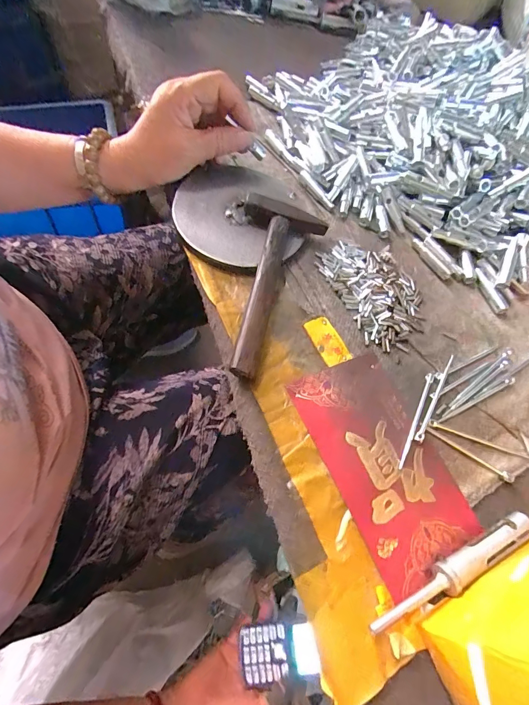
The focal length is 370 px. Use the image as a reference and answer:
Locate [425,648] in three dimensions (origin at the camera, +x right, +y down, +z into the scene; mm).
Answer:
(99, 181, 224)

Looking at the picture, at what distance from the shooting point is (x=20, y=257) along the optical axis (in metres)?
0.451

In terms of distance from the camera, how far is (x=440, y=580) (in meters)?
0.232

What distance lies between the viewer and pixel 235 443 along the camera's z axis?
1.346 ft

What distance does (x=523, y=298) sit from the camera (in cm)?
37.1

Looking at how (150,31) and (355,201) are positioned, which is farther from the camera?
(150,31)

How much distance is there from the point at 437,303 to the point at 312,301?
5.01 inches

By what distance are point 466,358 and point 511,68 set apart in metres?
0.370

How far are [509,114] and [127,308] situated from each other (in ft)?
1.658

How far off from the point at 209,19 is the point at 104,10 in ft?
0.451

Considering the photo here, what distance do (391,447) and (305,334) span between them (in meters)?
0.112

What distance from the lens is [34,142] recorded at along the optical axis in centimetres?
33.7

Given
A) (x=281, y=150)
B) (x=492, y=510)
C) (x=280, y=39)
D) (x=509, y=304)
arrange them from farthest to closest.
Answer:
(x=280, y=39) > (x=281, y=150) > (x=509, y=304) > (x=492, y=510)

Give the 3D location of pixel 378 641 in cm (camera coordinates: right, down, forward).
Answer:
(6.8, 17.4, 22.0)

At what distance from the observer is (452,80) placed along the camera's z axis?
411 mm

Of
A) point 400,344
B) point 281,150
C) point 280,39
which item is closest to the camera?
point 400,344

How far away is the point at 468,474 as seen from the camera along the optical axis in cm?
28.0

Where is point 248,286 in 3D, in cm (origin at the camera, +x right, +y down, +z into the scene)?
(-1.4, -5.9, 32.3)

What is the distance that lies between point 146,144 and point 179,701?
21.04 inches

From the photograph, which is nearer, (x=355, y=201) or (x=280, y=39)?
(x=355, y=201)

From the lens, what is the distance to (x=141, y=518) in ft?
1.243

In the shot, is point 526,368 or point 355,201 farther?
point 355,201

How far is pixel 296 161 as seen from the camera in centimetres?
39.6
